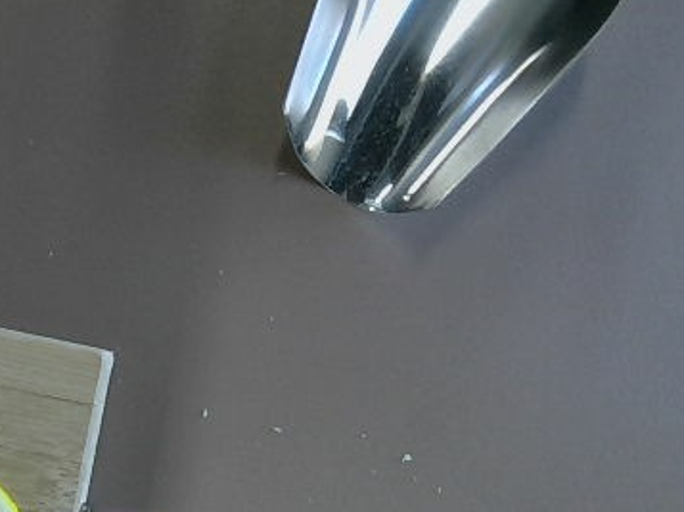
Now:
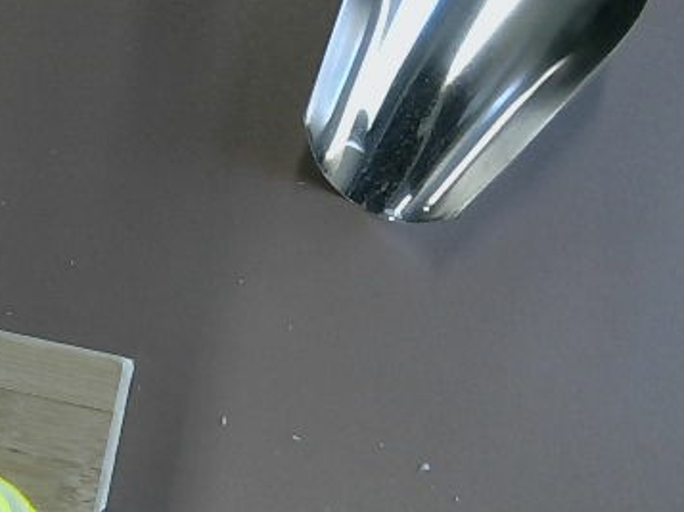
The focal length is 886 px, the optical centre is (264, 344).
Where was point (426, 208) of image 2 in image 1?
[406, 197]
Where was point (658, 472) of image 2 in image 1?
[639, 461]
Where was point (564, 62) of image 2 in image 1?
[545, 49]
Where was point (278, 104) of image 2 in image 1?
[258, 94]
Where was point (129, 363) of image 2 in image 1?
[109, 355]
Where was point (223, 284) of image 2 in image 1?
[203, 275]
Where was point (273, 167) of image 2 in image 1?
[252, 157]
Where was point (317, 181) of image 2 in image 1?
[297, 171]
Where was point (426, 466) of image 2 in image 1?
[408, 457]
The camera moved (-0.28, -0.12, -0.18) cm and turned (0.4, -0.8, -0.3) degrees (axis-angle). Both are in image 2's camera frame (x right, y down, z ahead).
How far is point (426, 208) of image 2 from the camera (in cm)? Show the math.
Match in image 1: (406, 197)
Lens distortion: small
Corrected for the turn = (406, 197) rotated by (-0.4, 0.8, 0.3) degrees = (419, 204)
Shift in x = 419 − 426 = -7 px, too small to triangulate
Depth ≈ 33.0 cm
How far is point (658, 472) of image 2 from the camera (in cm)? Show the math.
Match in image 1: (639, 461)
Lens distortion: small
Corrected for the turn = (639, 461) rotated by (-0.4, 0.8, 0.3) degrees = (653, 470)
Shift in x = 653 − 658 = -5 px, too small to triangulate
Depth ≈ 34.2 cm
